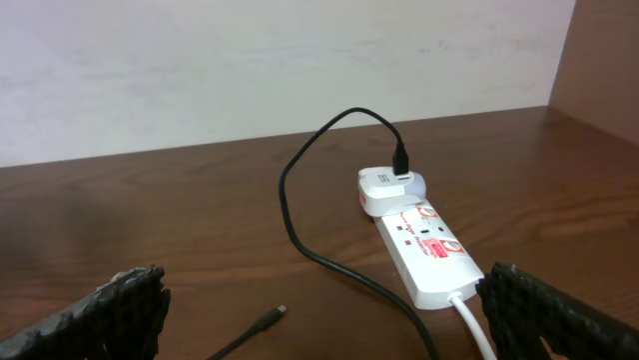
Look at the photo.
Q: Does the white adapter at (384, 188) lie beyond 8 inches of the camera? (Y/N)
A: Y
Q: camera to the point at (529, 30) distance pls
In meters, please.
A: The camera is 0.583 meters from the point at (529, 30).
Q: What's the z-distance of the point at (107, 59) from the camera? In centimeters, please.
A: Around 51.7 centimeters.
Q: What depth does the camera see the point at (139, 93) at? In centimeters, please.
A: Around 54.8 centimeters.
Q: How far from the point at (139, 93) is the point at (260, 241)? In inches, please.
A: Close to 14.6 inches.
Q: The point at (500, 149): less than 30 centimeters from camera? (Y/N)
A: N
